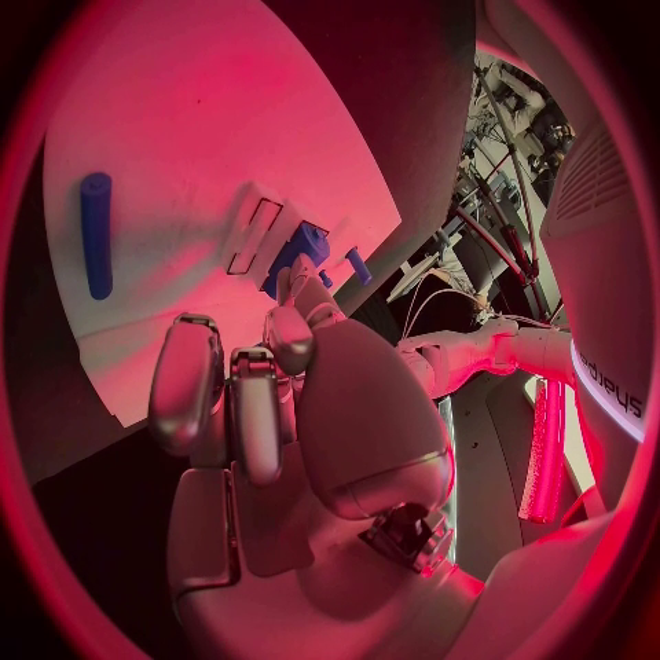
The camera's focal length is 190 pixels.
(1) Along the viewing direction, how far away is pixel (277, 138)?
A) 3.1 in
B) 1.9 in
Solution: A) 3.1 in
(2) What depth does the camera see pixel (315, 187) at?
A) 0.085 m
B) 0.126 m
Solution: B) 0.126 m
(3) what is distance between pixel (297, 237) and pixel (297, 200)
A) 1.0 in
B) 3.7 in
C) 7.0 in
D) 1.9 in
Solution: A) 1.0 in
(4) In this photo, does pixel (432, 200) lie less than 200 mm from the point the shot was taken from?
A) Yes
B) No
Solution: B) No
